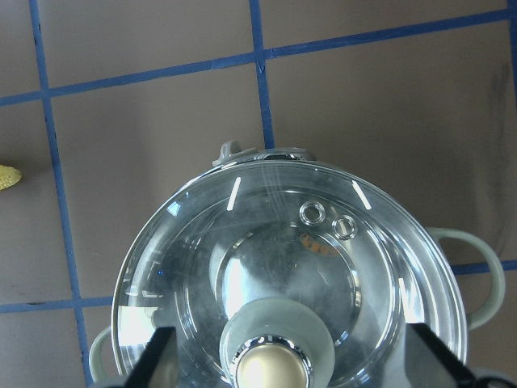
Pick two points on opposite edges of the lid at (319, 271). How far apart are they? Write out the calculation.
Actual size ≈ 23.0 cm
Edges: (120, 273), (450, 271)
Apparent size = sqrt((450 - 120)^2 + (273 - 271)^2) = 330 px
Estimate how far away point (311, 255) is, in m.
0.294
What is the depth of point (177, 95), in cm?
39.9
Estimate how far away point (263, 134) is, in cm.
38.9
